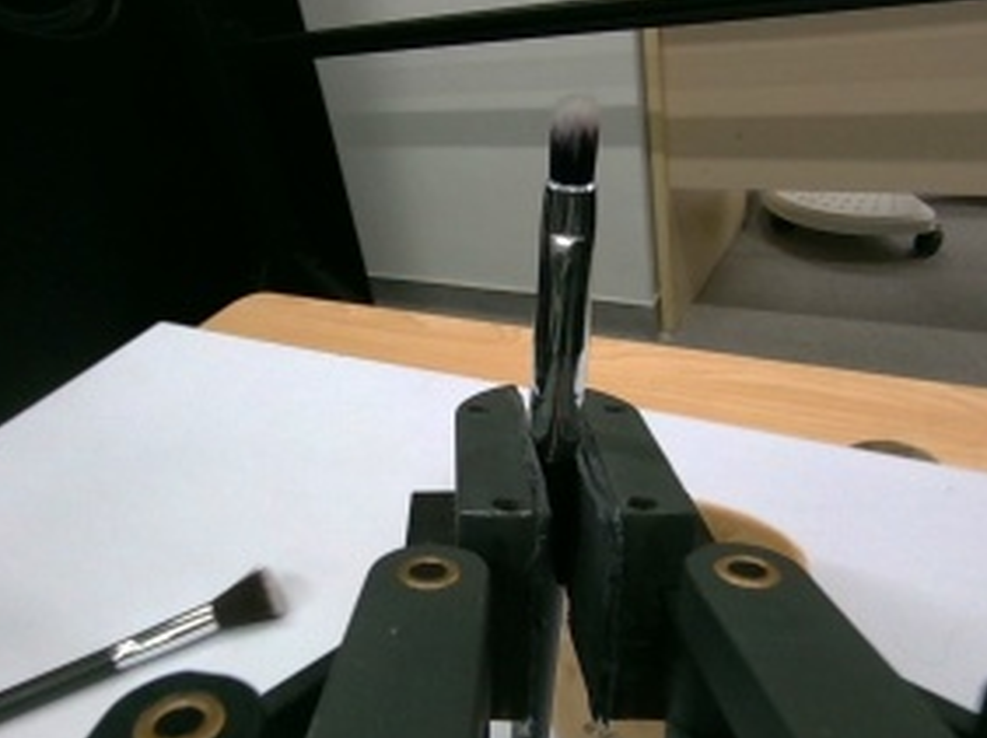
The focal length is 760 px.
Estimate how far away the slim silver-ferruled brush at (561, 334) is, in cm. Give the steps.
True size: about 4.3 cm
Edges: (552, 463), (578, 100)
Size in the image = sqrt((578 - 552)^2 + (463 - 100)^2) = 364 px
Distance from the camera = focal length * true size / size in the image = 760 * 4.3 / 364 = 9.0 cm
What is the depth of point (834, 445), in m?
0.370
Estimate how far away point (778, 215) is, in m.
1.845
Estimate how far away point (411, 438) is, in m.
0.439
